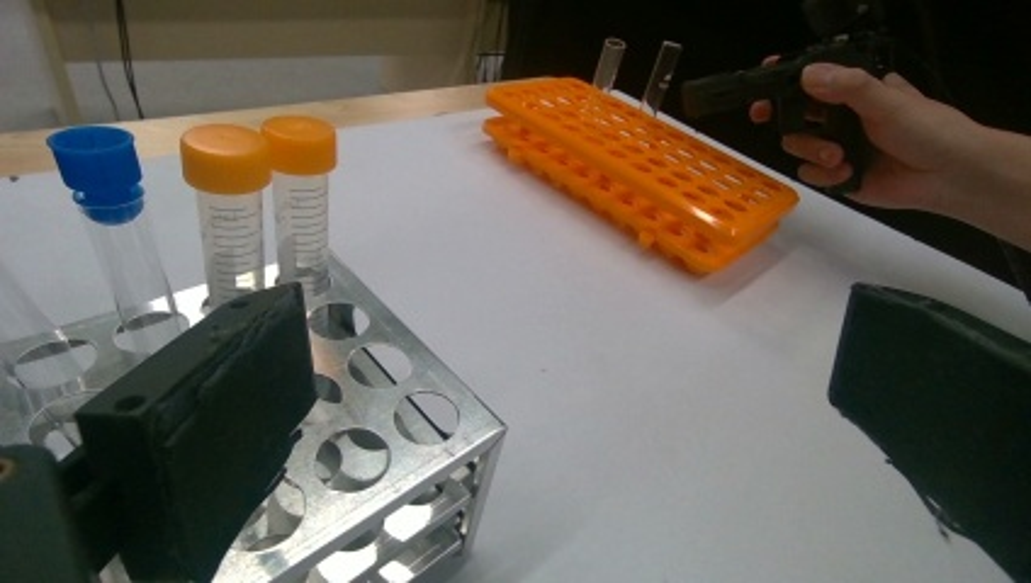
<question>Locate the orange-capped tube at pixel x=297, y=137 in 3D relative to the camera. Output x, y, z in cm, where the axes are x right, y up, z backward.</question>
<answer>[-6.1, 4.3, -14.7]</answer>
